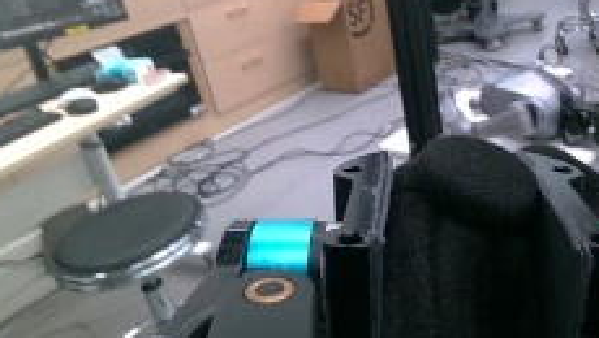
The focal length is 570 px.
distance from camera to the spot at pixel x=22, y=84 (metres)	2.3
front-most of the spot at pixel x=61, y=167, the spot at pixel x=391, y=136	spot at pixel x=61, y=167
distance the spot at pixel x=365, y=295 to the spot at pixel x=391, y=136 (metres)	2.5
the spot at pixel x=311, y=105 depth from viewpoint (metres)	3.2
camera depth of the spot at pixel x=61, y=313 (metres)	1.9
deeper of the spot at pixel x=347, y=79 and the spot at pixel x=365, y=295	spot at pixel x=347, y=79
